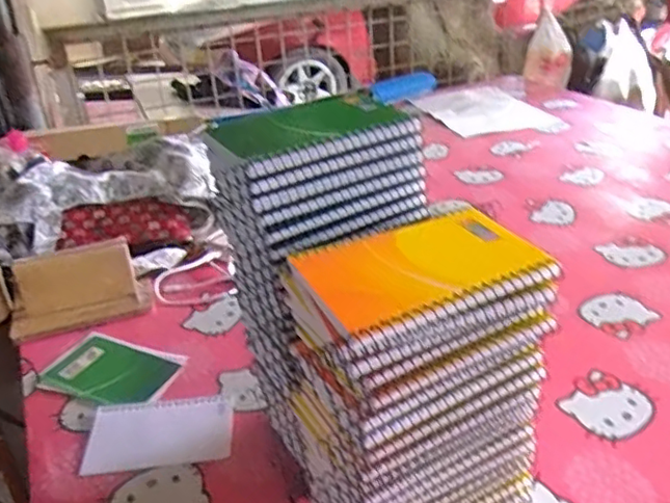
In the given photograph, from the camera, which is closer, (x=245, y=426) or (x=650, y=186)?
(x=245, y=426)

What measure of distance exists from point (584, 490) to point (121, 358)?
47.2 cm

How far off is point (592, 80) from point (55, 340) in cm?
150.4

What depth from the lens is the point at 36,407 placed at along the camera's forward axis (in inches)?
24.28

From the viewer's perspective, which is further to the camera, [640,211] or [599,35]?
[599,35]

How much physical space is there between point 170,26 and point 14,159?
0.701m

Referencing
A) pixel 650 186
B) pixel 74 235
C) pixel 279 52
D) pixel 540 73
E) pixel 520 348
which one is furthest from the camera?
pixel 540 73

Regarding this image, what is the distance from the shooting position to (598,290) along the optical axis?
0.742m

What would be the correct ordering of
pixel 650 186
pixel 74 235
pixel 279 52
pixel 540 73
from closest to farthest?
pixel 74 235 < pixel 650 186 < pixel 279 52 < pixel 540 73

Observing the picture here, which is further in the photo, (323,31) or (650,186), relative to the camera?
(323,31)

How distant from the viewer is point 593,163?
43.11 inches

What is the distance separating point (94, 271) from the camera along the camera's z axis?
75.7cm

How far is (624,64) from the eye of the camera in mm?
1674

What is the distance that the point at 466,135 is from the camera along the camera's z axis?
4.157ft

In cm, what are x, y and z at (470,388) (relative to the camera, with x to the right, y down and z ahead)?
(7.9, 8.0, 36.6)

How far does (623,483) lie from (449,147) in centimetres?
78.7

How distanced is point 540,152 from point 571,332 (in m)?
0.559

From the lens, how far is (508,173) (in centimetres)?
107.0

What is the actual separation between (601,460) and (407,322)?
31.3cm

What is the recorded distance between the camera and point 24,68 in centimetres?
121.7

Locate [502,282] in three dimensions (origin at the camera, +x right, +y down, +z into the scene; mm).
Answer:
(91, 17, 339)

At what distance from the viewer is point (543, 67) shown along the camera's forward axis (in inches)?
63.39

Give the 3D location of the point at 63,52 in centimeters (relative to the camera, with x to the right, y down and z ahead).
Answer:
(-53.2, -39.0, 122.7)
